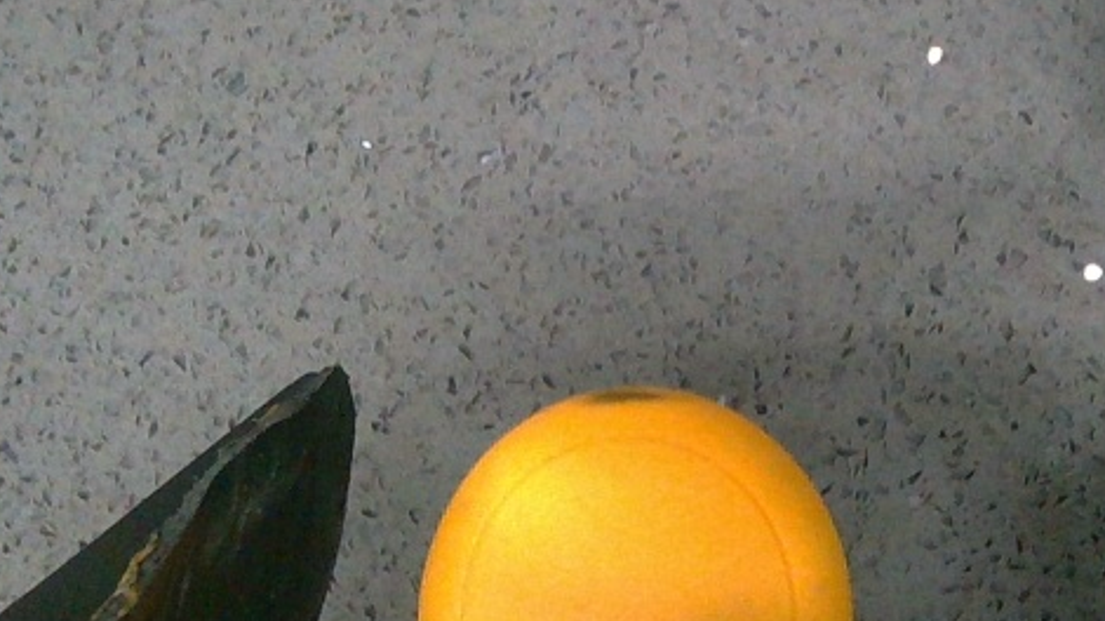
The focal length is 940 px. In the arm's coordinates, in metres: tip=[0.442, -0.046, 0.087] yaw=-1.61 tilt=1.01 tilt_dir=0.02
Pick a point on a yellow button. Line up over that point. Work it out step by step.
Yellow button: at (638, 568)
Going straight down, the gripper lands at: (723, 390)
Gap right in the image ≈ -0.007 m
Gap up in the image ≈ -0.019 m
Image right, in the arm's axes = (cos(yaw), sin(yaw)) = (cos(-1.61), sin(-1.61)) = (-0.039, -0.999)
Image up, in the arm's axes = (-sin(yaw), cos(yaw)) = (0.999, -0.039)
Move = gap right × image right + gap up × image up = -0.007 × (-0.039, -0.999) + (-0.019) × (0.999, -0.039) = (-0.019, 0.008) m
New position = tip + move = (0.442, -0.046) + (-0.019, 0.008) = (0.423, -0.038) m
Length of the move = √((-0.019)² + 0.008²) = 0.021 m
Lined up before the move (within 0.02 m)? 0.021 ≥ 0.02, so no
